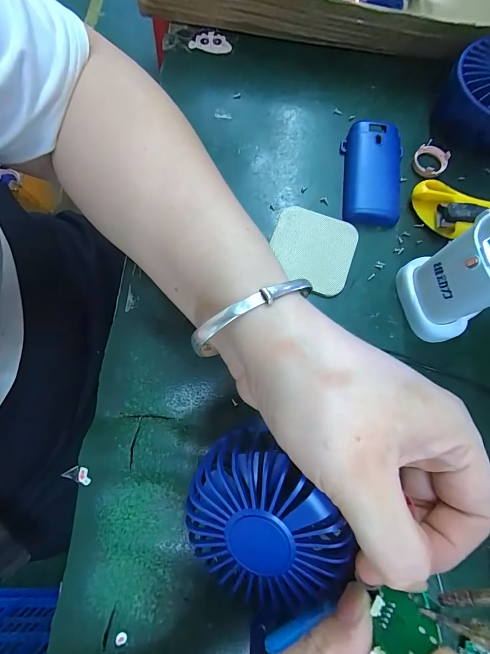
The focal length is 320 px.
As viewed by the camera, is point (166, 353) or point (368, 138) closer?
point (166, 353)

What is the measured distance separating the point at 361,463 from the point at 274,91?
324 mm

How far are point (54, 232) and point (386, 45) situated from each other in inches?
15.56

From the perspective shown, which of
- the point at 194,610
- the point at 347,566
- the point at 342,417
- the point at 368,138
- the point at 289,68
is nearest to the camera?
the point at 342,417

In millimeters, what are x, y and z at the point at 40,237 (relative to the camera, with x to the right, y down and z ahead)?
(-237, -104, 373)

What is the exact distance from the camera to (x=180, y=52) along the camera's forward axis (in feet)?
1.002

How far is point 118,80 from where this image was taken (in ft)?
0.639

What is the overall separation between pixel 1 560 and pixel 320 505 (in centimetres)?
29.8

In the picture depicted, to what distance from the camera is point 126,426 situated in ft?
0.701

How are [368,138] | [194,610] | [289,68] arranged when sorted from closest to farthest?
[194,610]
[368,138]
[289,68]

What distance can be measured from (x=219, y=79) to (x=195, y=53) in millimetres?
39

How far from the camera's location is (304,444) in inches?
4.50

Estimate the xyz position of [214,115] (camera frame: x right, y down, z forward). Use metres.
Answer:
(-0.027, -0.187, 0.284)

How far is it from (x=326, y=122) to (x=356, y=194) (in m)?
0.086

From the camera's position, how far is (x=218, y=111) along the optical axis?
283 mm

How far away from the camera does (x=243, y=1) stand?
27.5 cm

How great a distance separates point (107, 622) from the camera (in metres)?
0.187

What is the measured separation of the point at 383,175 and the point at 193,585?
0.324 metres

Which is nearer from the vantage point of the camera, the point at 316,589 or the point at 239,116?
the point at 316,589

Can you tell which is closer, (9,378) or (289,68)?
(9,378)

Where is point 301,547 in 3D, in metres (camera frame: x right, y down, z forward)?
(0.026, 0.101, 0.147)

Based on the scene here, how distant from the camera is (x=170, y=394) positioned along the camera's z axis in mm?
222

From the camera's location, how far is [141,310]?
241 millimetres
